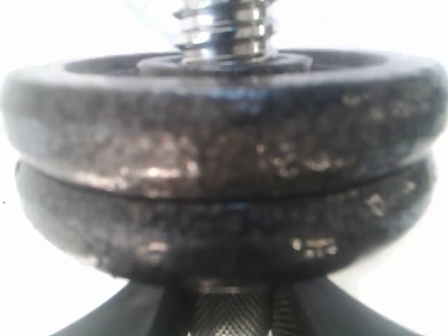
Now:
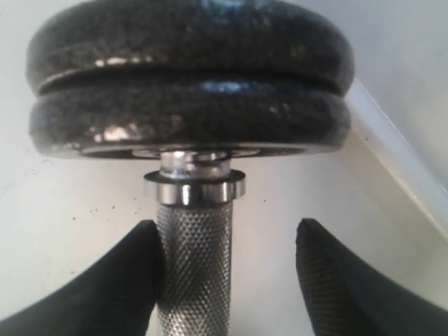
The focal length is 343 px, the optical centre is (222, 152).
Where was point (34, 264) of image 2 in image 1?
out of view
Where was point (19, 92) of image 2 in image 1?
out of view
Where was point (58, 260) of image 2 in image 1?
out of view
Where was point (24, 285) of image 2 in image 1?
out of view
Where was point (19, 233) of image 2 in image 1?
out of view
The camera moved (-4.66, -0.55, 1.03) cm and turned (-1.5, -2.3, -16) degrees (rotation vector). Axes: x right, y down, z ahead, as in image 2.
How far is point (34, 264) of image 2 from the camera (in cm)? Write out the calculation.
Same point in image 1: out of view, so can't triangulate
Depth ≈ 16.0 cm
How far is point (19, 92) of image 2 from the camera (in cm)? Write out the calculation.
Same point in image 1: out of view, so can't triangulate
Depth ≈ 15.5 cm
